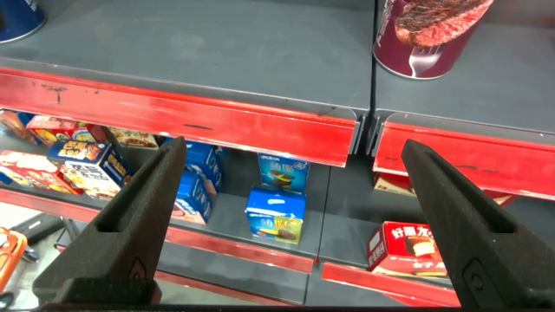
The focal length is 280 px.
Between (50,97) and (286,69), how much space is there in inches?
8.51

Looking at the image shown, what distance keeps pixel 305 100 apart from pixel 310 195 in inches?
16.15

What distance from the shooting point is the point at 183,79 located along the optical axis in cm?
23.2

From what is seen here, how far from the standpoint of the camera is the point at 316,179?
24.30 inches

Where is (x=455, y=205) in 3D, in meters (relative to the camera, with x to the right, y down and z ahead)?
(0.055, 0.015, 0.086)

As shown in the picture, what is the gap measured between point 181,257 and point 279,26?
2.533ft

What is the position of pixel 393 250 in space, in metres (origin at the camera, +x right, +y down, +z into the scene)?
(0.180, 0.147, 0.433)

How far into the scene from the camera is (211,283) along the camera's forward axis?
0.810 m

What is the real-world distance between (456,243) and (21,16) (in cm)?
38.0

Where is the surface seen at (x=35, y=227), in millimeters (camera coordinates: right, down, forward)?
(-881, 265, 1032)

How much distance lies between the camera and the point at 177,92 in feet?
0.762

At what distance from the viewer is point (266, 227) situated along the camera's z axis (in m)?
0.499

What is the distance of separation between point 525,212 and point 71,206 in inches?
36.29

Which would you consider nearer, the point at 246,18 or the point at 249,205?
the point at 246,18

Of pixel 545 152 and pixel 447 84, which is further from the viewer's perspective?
pixel 447 84

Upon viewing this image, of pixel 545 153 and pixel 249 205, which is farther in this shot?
pixel 249 205

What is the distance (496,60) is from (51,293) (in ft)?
0.979

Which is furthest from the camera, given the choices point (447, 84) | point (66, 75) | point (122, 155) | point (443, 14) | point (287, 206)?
point (122, 155)

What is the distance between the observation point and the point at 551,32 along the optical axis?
24.1 cm

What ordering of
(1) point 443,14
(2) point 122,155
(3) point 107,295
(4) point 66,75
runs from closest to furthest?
1. (3) point 107,295
2. (1) point 443,14
3. (4) point 66,75
4. (2) point 122,155

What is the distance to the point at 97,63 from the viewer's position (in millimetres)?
248

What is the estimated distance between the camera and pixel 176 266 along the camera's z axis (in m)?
0.836

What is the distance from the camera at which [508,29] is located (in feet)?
0.806
